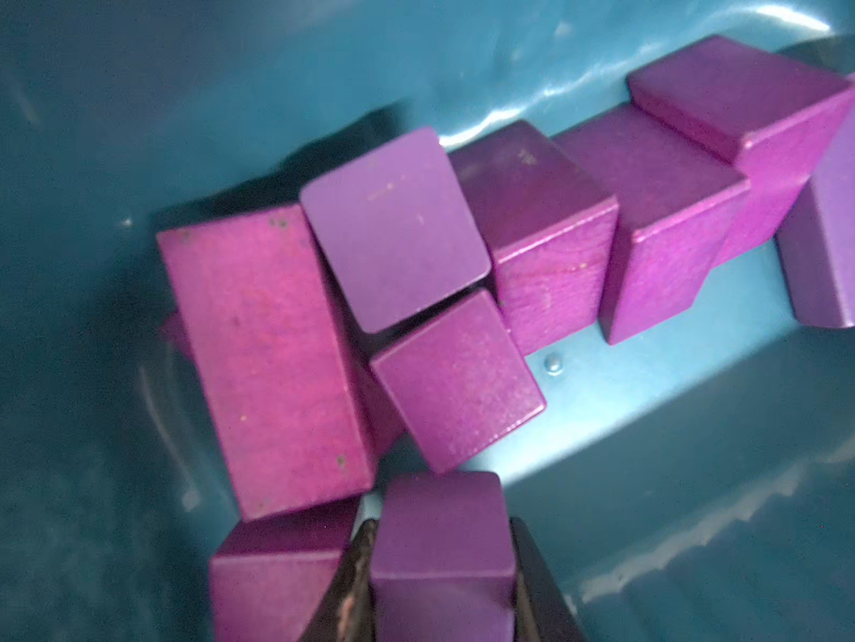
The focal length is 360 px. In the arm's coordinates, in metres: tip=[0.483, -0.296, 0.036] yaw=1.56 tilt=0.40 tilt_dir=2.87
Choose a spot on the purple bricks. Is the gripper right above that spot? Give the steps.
Purple bricks: at (397, 228)
Where the gripper would land: (450, 535)
Error right in the image ≈ -0.011 m
Error up in the image ≈ 0.071 m
Image right, in the arm's axes = (cos(yaw), sin(yaw)) = (cos(1.56), sin(1.56)) = (0.011, 1.000)
Image up, in the arm's axes = (-sin(yaw), cos(yaw)) = (-1.000, 0.011)
Move = error right · image right + error up · image up = -0.011 · (0.011, 1.000) + 0.071 · (-1.000, 0.011) = (-0.071, -0.010) m
New position = tip + move = (0.483, -0.296) + (-0.071, -0.010) = (0.412, -0.306) m
Length of the move = √((-0.071)² + (-0.010)²) = 0.072 m
Lined up (within 0.02 m)? 0.072 ≥ 0.02, so no
